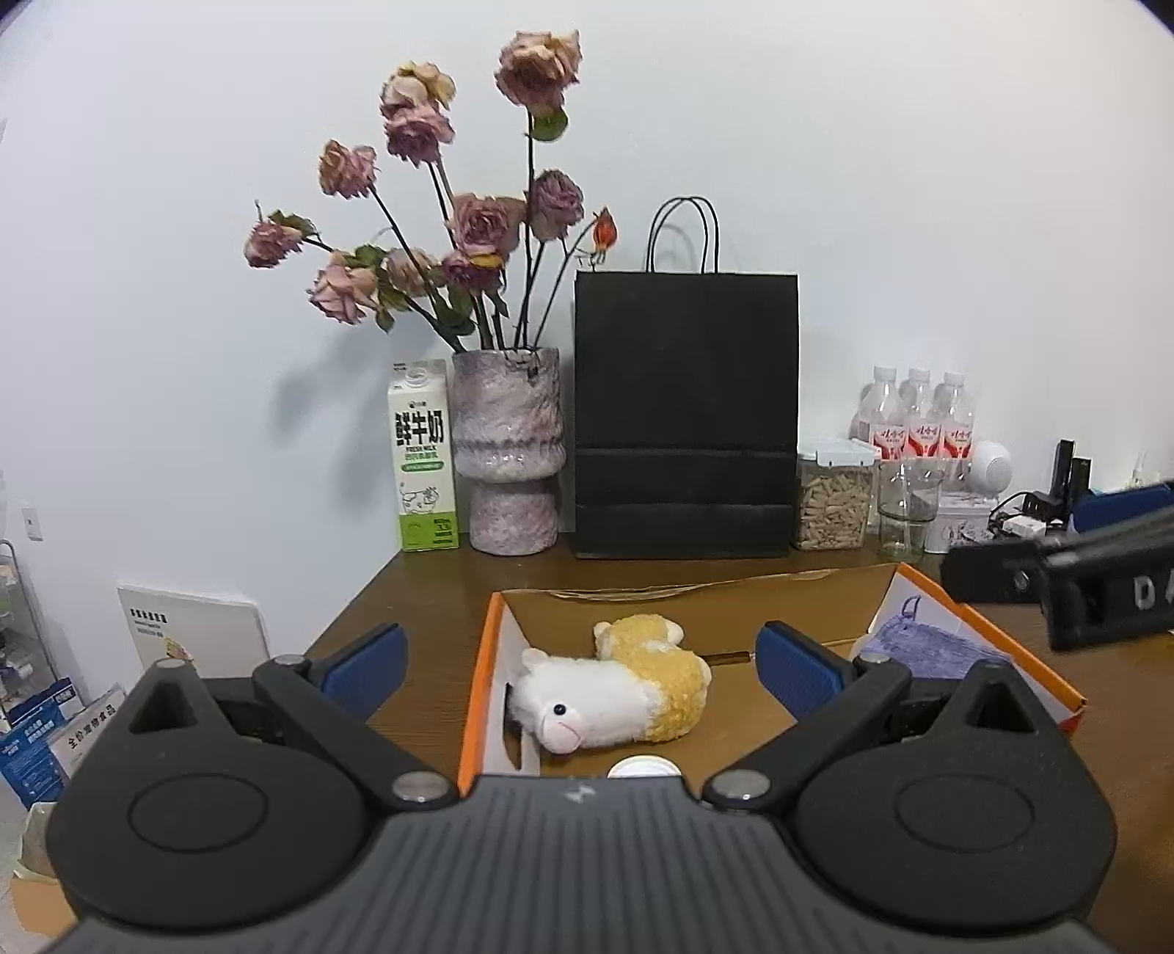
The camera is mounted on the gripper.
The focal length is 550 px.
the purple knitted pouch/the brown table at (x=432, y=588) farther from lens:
brown table
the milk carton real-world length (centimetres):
23.4
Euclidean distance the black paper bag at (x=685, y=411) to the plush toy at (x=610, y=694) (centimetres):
37.7
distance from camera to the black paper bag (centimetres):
59.7
